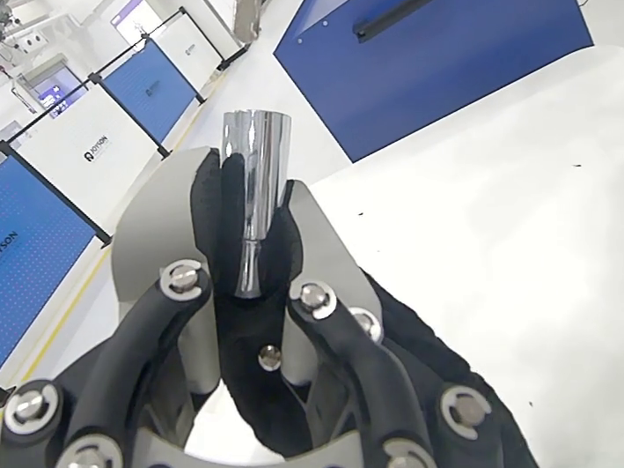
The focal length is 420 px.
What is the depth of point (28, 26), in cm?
619.1
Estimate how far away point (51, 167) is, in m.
3.626
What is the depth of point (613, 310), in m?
0.292
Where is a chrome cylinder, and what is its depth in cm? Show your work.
Position in the image: (253, 135)
Opposite edges: (246, 297), (257, 110)
Size in the image = sqrt((257 - 246)^2 + (297 - 110)^2) = 187 px
Actual size ≈ 4.9 cm
Distance = focal length * actual size / size in the image = 420 * 4.9 / 187 = 11.0 cm
